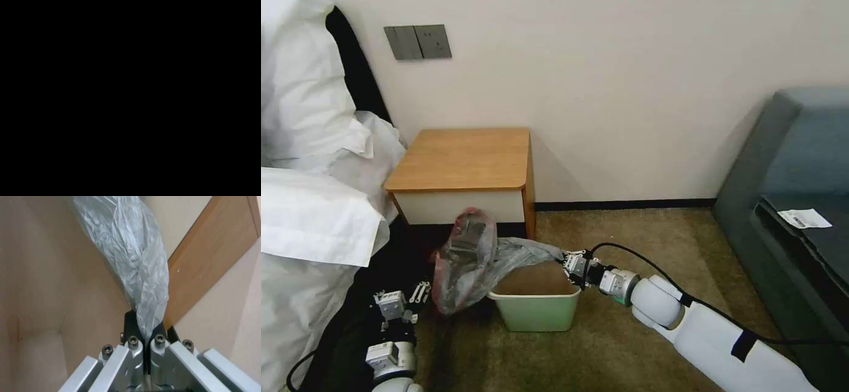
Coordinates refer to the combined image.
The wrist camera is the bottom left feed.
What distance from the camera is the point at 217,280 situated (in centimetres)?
48.1

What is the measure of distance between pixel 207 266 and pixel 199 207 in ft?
0.606

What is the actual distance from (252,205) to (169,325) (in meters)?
0.414

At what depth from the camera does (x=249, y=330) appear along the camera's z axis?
0.419 meters

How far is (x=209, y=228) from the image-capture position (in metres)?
0.255

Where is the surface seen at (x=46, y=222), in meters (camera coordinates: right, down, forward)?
(-0.135, -0.087, 0.209)

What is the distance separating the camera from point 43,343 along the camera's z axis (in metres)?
0.354

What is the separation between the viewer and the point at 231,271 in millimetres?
455

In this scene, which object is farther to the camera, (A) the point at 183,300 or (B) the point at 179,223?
(A) the point at 183,300

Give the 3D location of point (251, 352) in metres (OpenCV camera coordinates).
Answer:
(0.383, 0.137, 0.415)

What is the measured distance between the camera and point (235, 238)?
13.05 inches

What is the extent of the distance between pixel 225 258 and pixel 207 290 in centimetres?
14.6

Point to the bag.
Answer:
(130, 250)

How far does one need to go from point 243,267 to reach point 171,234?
1.106 feet

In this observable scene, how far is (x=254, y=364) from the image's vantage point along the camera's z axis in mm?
411

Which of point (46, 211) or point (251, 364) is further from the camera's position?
point (251, 364)

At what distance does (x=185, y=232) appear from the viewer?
9.46 inches

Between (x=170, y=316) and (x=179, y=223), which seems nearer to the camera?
(x=179, y=223)
